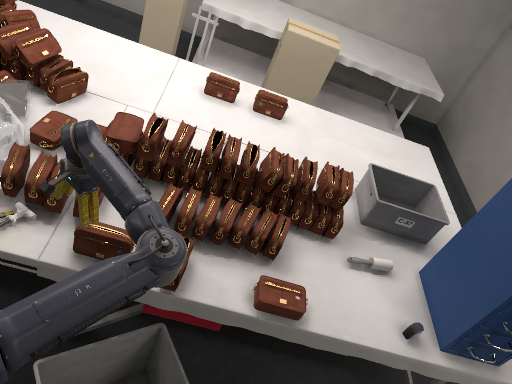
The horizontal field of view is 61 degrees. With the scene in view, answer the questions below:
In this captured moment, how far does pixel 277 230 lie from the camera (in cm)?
172.0

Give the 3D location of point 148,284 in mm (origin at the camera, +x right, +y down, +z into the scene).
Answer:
(-210, 181, 843)

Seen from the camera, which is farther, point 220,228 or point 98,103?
point 98,103

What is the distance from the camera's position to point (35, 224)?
4.940 feet

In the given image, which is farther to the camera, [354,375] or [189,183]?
[354,375]

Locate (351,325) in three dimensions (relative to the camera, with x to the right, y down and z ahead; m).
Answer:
(0.369, 0.515, 1.664)

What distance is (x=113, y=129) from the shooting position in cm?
171.8

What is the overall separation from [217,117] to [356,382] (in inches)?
64.66

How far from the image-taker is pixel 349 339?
1.61m

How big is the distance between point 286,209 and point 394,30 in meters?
3.28

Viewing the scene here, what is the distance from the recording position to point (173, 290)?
148.1 cm

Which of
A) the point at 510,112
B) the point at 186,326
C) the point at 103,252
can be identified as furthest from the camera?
the point at 510,112

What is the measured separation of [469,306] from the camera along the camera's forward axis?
164.3cm

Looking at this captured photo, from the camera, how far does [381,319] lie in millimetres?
1738

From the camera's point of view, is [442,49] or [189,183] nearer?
[189,183]

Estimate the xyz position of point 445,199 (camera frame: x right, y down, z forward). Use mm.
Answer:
(1137, 45, 2586)

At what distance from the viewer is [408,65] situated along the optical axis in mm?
4144

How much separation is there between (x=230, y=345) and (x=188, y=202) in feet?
3.22

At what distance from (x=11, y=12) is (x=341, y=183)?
1.68 meters

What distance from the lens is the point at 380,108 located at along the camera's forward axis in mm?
4621

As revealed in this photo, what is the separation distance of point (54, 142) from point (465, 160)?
3.88 m

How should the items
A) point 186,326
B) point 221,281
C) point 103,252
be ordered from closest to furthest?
point 103,252
point 221,281
point 186,326

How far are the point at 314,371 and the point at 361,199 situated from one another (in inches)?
37.89
